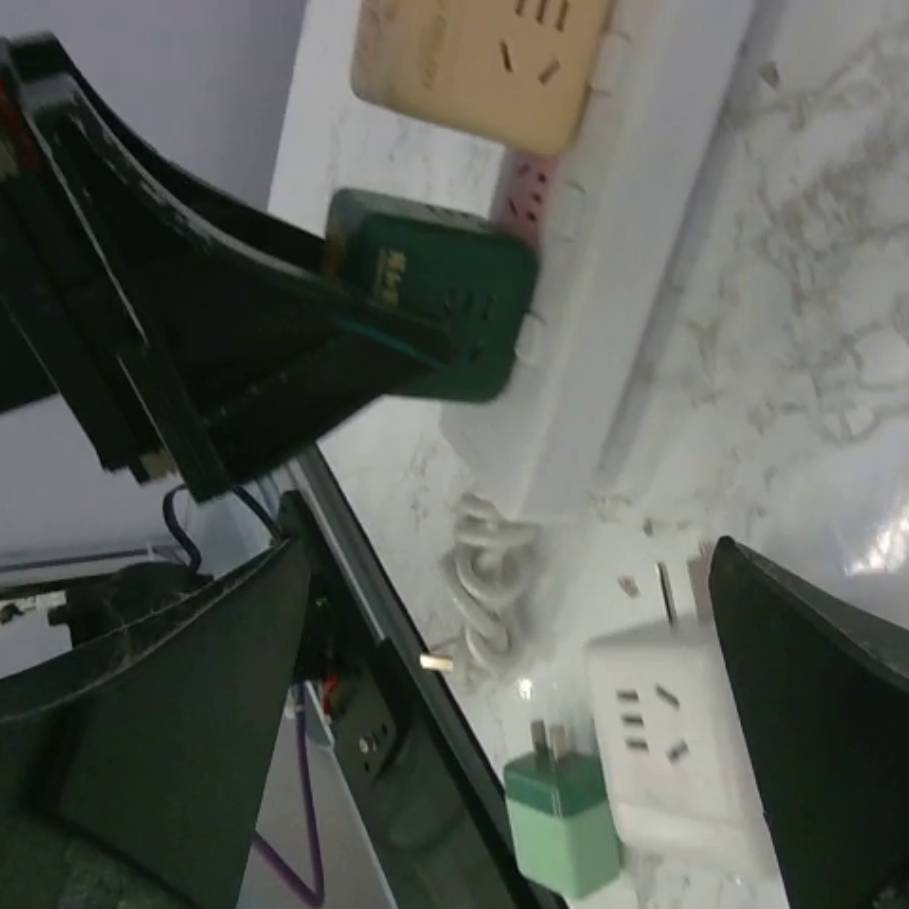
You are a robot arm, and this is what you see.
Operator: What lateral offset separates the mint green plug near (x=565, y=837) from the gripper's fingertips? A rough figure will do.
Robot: right by 0.02 m
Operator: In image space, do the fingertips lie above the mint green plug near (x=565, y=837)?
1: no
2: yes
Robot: 2: yes
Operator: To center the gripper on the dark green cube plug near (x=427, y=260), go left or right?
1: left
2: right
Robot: 1: left
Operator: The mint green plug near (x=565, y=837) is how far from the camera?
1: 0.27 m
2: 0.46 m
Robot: 1: 0.27 m
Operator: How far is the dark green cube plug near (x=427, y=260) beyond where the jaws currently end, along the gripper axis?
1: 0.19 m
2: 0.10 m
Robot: 2: 0.10 m
